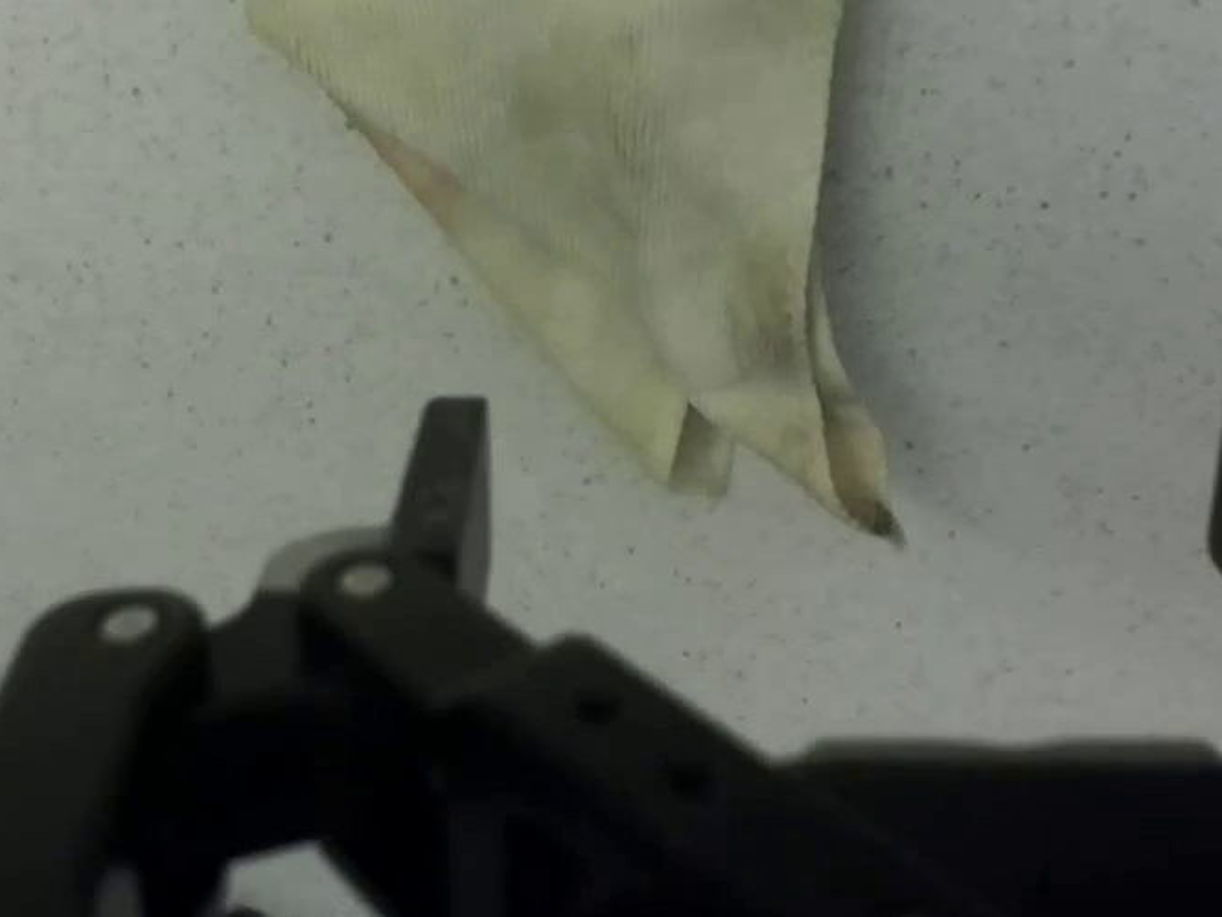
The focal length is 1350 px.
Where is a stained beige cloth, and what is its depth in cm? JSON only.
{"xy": [558, 0], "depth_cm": 31.7}
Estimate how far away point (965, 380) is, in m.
0.38
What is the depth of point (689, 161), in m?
0.32
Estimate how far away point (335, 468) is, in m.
0.41
